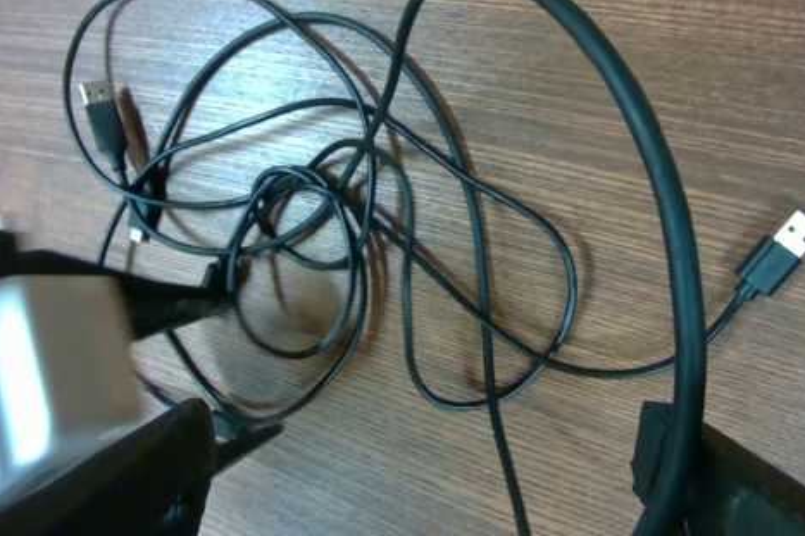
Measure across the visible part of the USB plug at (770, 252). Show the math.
True size ≈ 1.4 cm
Edge pixels: (759, 242), (791, 270)
Size in the image = √((791 − 759)² + (270 − 242)²) = 43 px
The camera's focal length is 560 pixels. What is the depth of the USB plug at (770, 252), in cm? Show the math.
Depth = focal length × true size / size in the image = 560 × 1.4 / 43 = 18.2 cm
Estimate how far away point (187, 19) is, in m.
0.280
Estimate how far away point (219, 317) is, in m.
0.275
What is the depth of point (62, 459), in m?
0.117
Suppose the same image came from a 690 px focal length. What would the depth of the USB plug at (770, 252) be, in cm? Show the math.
Depth = focal length × true size / size in the image = 690 × 1.4 / 43 = 22.5 cm
